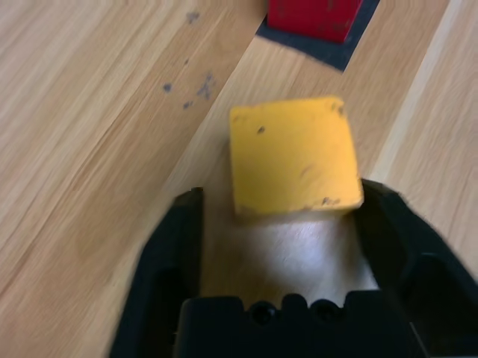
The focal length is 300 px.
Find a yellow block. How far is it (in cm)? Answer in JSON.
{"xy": [293, 152], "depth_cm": 10.0}
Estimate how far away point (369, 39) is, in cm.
14.5
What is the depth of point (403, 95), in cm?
13.7
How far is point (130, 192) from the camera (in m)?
0.131
